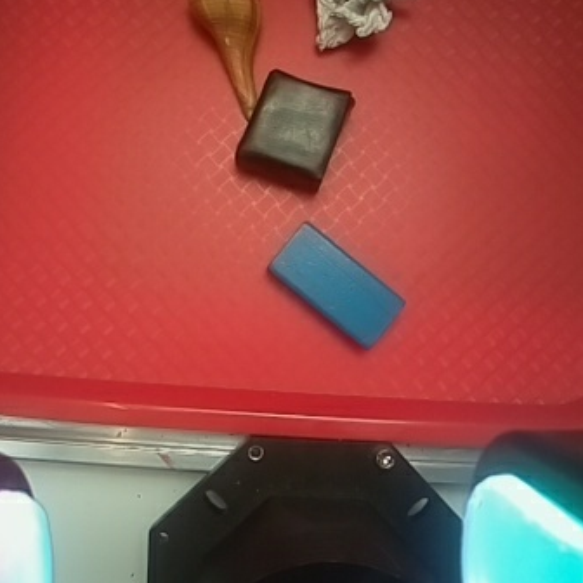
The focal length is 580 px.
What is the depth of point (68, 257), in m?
0.282
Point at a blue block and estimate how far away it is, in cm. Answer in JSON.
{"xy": [337, 287], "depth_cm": 26.7}
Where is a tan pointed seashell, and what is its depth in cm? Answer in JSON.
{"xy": [228, 16], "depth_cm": 26.8}
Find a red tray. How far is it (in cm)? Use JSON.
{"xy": [61, 373], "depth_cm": 27.9}
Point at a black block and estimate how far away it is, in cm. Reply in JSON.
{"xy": [297, 131], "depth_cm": 26.3}
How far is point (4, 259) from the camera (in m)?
0.283
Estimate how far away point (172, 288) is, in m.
0.280
